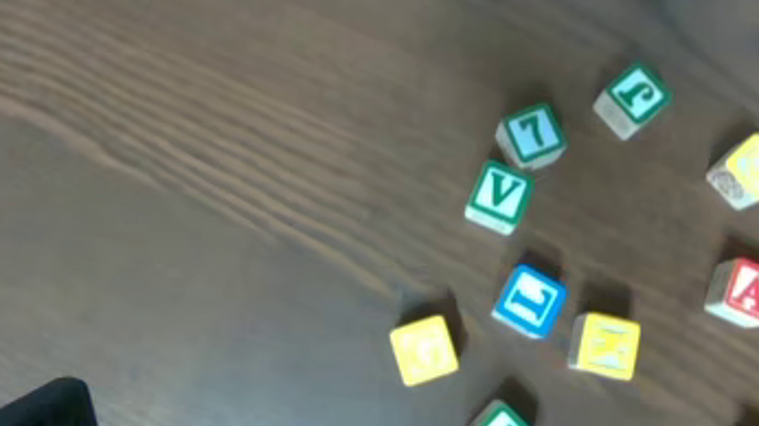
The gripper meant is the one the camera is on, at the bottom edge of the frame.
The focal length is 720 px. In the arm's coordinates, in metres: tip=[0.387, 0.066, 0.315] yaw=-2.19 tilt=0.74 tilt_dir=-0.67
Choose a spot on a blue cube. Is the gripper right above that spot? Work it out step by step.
Blue cube: at (534, 295)
Spot straight below the gripper: (403, 385)
Offset right in the image ≈ 0.069 m
Offset up in the image ≈ 0.048 m
Image right, in the arm's axes = (cos(yaw), sin(yaw)) = (cos(-2.19), sin(-2.19)) = (-0.580, -0.814)
Image up, in the arm's axes = (-sin(yaw), cos(yaw)) = (0.814, -0.580)
Move = offset right · image right + offset up · image up = 0.069 · (-0.580, -0.814) + 0.048 · (0.814, -0.580) = (-0.001, -0.084) m
Goal = tip + move = (0.387, 0.066) + (-0.001, -0.084) = (0.386, -0.018) m
Length of the move = √((-0.001)² + (-0.084)²) = 0.084 m
Lined up (within 0.02 m)? 0.084 ≥ 0.02, so no
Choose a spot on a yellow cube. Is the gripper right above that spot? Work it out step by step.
Yellow cube: at (422, 343)
Spot straight below the gripper: (403, 385)
Offset right in the image ≈ 0.009 m
Offset up in the image ≈ 0.022 m
Image right, in the arm's axes = (cos(yaw), sin(yaw)) = (cos(-2.19), sin(-2.19)) = (-0.580, -0.814)
Image up, in the arm's axes = (-sin(yaw), cos(yaw)) = (0.814, -0.580)
Move = offset right · image right + offset up · image up = 0.009 · (-0.580, -0.814) + 0.022 · (0.814, -0.580) = (0.013, -0.020) m
Goal = tip + move = (0.387, 0.066) + (0.013, -0.020) = (0.400, 0.046) m
Length of the move = √(0.013² + (-0.020)²) = 0.024 m
Lined up (within 0.02 m)? 0.024 ≥ 0.02, so no
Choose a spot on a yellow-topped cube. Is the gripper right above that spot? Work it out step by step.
Yellow-topped cube: at (749, 174)
Spot straight below the gripper: (403, 385)
Offset right in the image ≈ 0.196 m
Offset up in the image ≈ 0.118 m
Image right, in the arm's axes = (cos(yaw), sin(yaw)) = (cos(-2.19), sin(-2.19)) = (-0.580, -0.814)
Image up, in the arm's axes = (-sin(yaw), cos(yaw)) = (0.814, -0.580)
Move = offset right · image right + offset up · image up = 0.196 · (-0.580, -0.814) + 0.118 · (0.814, -0.580) = (-0.018, -0.228) m
Goal = tip + move = (0.387, 0.066) + (-0.018, -0.228) = (0.369, -0.162) m
Length of the move = √((-0.018)² + (-0.228)²) = 0.229 m
Lined up (within 0.02 m)? 0.229 ≥ 0.02, so no
